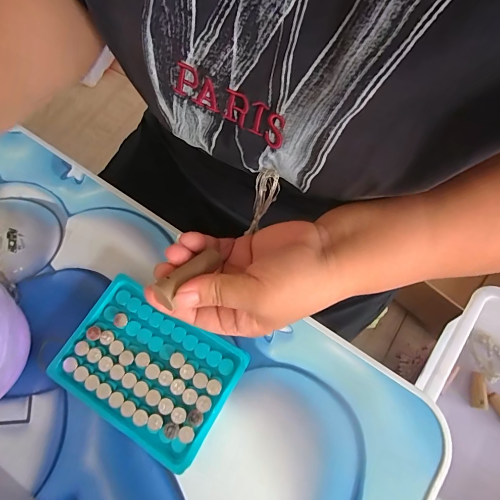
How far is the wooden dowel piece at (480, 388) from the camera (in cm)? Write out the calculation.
Opposite edges: (478, 372), (478, 409)
Actual size ≈ 5.2 cm
Size in the image = 409 - 372 = 37 px
Focal length ≈ 340 px
Distance = focal length × actual size / size in the image = 340 × 5.2 / 37 = 47.8 cm
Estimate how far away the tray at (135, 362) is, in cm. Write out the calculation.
Opposite edges: (82, 320), (216, 418)
Actual size ≈ 13.3 cm
Size in the image = √((216 - 82)² + (418 - 320)²) = 166 px
Distance = focal length × actual size / size in the image = 340 × 13.3 / 166 = 27.2 cm
